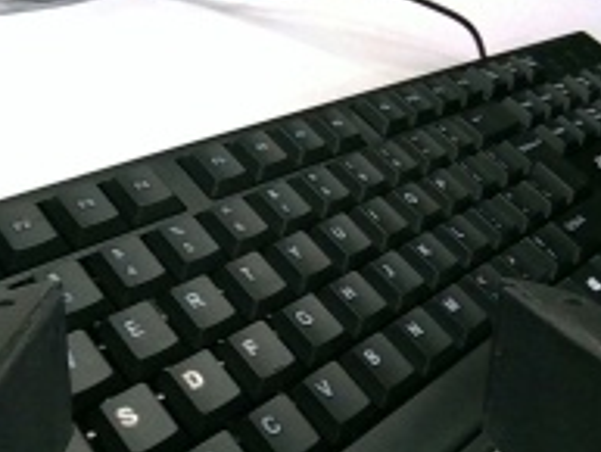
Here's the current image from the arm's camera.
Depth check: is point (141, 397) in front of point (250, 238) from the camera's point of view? Yep
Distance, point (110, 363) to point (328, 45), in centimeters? 23 cm
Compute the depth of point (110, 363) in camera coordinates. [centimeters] 15 cm
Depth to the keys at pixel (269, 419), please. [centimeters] 16 cm
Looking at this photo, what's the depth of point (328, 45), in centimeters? 34 cm
